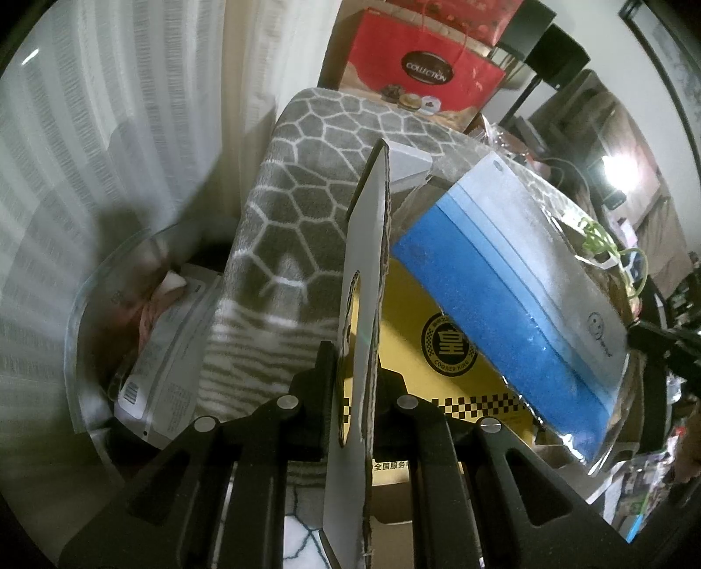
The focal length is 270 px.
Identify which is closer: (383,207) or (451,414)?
(383,207)

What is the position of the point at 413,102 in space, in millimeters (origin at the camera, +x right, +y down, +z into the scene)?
(148, -406, 503)

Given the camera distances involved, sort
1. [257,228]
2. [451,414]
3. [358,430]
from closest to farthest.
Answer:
[358,430] < [451,414] < [257,228]

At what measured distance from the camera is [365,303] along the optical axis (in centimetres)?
8.7

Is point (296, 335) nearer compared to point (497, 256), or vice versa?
point (497, 256)

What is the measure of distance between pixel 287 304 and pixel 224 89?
274 mm

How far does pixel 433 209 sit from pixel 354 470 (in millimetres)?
104

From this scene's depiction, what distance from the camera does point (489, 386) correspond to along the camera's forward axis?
133 millimetres

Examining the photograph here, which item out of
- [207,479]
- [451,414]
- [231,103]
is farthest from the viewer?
[231,103]

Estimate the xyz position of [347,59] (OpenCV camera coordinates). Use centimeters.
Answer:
(-0.1, -44.9, 41.2)

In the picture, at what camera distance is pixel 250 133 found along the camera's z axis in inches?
10.54

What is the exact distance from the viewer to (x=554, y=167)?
0.66 metres

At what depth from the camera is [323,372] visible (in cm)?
9.3

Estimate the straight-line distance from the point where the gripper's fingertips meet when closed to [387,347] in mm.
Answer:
21

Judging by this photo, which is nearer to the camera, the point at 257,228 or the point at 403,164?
the point at 403,164

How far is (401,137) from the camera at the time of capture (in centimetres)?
21.5

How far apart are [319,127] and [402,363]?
0.18 metres

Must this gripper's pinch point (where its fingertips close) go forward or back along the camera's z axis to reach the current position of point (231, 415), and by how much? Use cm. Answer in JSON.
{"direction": "back", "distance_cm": 2.4}

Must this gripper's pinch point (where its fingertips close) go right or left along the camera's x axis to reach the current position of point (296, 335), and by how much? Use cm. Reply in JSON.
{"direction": "left", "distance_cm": 2.5}

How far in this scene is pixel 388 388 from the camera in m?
0.09

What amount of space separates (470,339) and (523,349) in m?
0.03

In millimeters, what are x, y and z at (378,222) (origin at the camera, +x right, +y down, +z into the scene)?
(11, -21, 95)

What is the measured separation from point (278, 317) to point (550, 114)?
4.174ft

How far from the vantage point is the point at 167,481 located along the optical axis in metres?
0.04

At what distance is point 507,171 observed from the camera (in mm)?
122

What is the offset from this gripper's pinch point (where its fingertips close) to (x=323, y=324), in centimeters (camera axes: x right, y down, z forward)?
(-1.2, -1.3, 0.5)

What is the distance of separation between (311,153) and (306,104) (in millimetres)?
71
